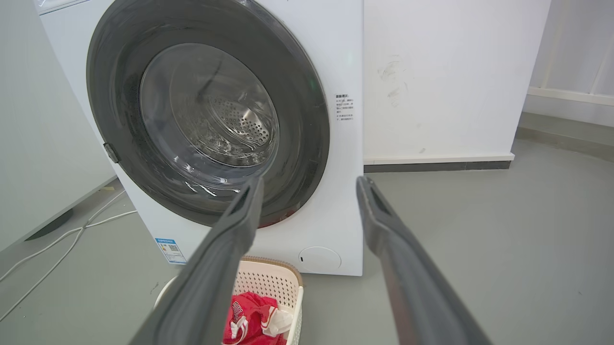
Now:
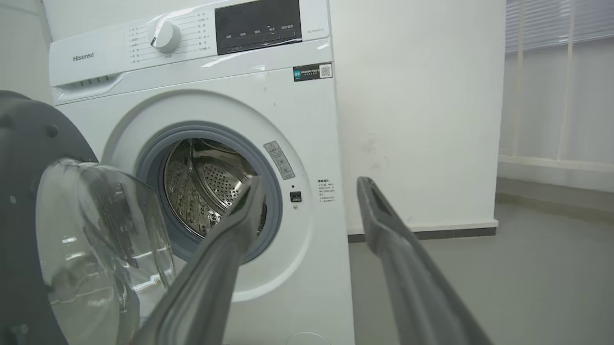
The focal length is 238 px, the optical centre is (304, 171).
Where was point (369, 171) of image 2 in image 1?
[385, 99]
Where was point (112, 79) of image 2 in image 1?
out of view
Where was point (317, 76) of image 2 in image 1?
out of view
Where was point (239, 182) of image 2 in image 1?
[248, 110]
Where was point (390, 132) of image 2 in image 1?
[413, 53]
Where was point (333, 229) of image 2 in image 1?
[350, 150]
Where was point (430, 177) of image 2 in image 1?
[451, 106]
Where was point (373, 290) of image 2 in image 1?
hidden
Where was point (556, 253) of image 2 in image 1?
[569, 188]
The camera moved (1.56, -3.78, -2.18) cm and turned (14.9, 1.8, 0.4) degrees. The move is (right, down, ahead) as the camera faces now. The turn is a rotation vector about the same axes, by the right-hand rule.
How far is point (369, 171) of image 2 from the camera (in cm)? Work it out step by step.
Match in image 1: (385, 99)
Lens distortion: small
Without the rotation = (385, 99) rotated by (-14.9, -1.8, -0.4) degrees = (373, 163)
Shift in y = 163 - 171 = -8 px, too small to triangulate
Estimated depth ≈ 103.4 cm
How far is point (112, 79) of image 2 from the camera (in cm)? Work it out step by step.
Match in image 1: out of view, so can't triangulate
Estimated depth ≈ 45.6 cm
